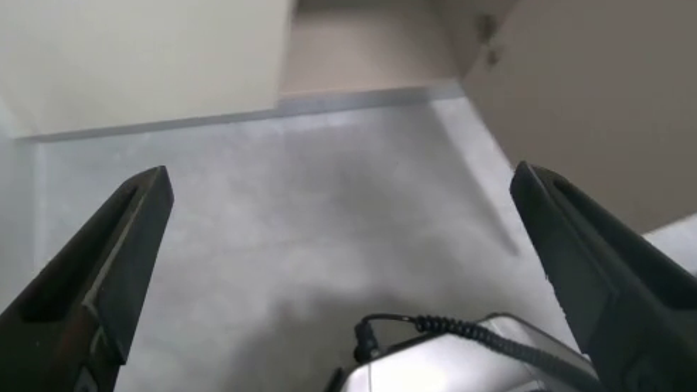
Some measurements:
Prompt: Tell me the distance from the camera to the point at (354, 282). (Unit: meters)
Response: 0.850 m

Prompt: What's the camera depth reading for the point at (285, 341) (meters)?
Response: 0.780 m

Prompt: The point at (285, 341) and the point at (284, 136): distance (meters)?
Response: 0.398 m

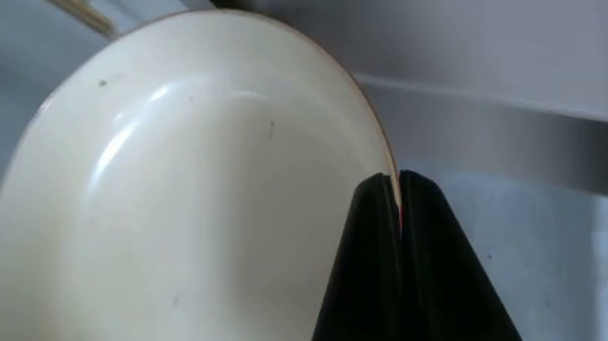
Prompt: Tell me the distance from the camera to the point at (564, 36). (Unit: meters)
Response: 0.356 m

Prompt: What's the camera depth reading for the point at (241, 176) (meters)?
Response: 0.175 m

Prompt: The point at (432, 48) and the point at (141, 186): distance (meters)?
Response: 0.289 m

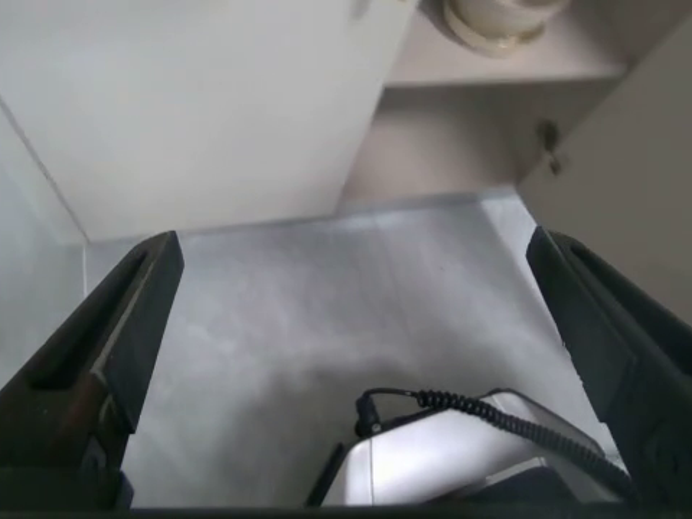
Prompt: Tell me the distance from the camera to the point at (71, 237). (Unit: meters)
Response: 0.650 m

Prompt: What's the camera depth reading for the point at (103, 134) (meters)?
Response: 0.489 m

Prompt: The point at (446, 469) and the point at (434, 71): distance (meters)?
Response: 0.480 m

